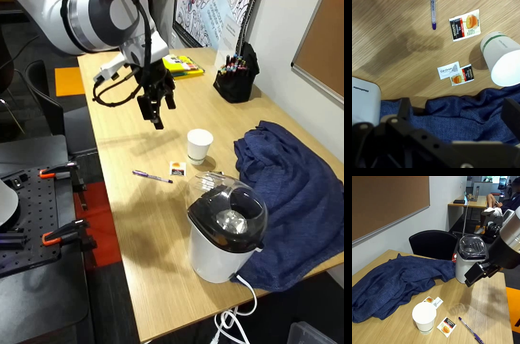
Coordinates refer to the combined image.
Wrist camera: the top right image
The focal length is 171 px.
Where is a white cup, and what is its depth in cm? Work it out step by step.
Pixel: (508, 58)
Edges: (492, 81), (516, 42)
Size in the image = √((516 - 492)² + (81 - 42)²) = 46 px
Actual size ≈ 8.7 cm
Depth = focal length · actual size / size in the image = 171 · 8.7 / 46 = 32.3 cm
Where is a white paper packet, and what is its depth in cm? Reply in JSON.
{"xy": [447, 71], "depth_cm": 44.8}
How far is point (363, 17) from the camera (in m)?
0.348
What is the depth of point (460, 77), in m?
0.466
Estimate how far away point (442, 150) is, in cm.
8.1
